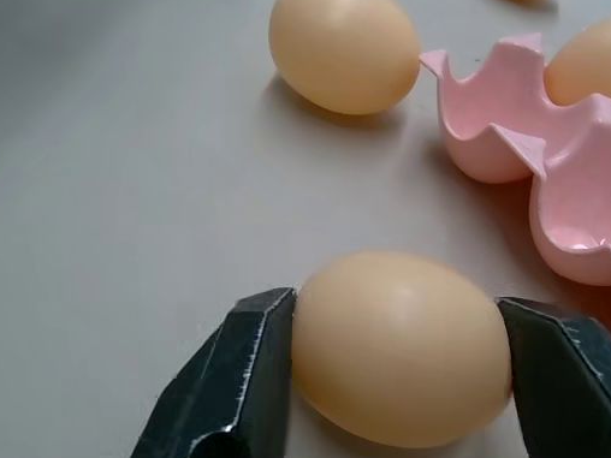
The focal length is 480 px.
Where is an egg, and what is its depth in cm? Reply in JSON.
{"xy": [402, 357], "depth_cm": 8.1}
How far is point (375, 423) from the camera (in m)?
0.085
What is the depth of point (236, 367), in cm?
6.9
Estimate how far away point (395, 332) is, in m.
0.082
